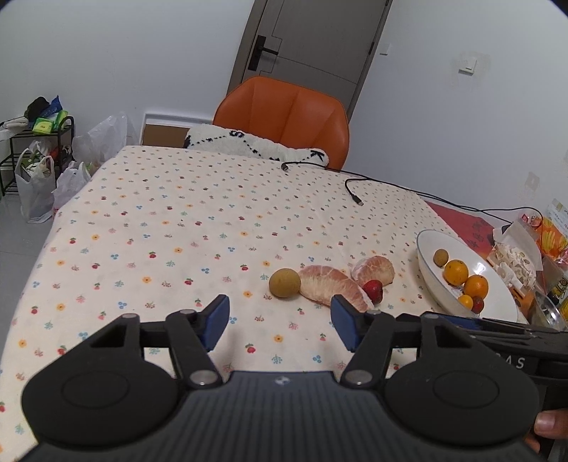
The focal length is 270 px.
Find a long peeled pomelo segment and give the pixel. (332, 286)
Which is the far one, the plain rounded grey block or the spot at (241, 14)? not in this picture
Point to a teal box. can't see any teal box
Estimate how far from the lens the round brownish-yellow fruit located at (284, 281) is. about 228mm
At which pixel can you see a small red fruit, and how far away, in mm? (373, 290), 252mm
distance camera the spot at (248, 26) about 1199mm
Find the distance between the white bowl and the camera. about 328mm
